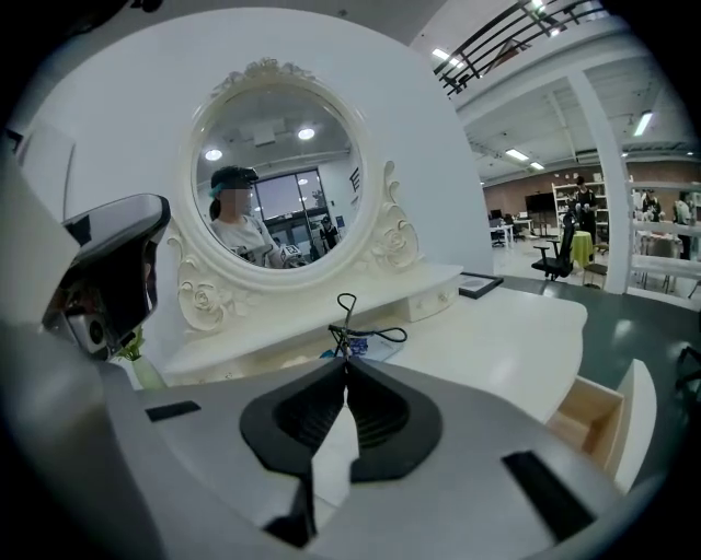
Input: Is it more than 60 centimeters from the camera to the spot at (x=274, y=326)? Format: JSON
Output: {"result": false}
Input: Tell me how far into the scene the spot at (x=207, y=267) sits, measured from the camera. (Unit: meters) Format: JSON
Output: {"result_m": 0.304}
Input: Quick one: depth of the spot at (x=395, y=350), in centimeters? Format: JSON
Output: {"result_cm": 28.8}
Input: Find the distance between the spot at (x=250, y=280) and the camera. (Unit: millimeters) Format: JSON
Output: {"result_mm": 340}
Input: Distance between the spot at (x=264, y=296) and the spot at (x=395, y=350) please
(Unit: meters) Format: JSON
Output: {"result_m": 0.311}
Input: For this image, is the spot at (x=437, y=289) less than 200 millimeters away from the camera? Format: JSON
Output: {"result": false}
